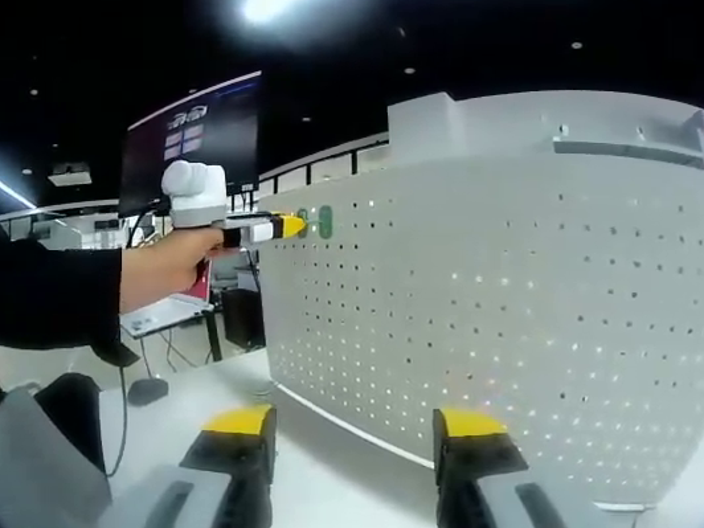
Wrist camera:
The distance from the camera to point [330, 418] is 41.2 cm.
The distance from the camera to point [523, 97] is 198.5 cm.
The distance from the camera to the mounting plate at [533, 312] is 21.1 cm.
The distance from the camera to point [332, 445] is 34.6 cm.
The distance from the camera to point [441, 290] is 27.4 cm.
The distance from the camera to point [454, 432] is 8.0 cm.
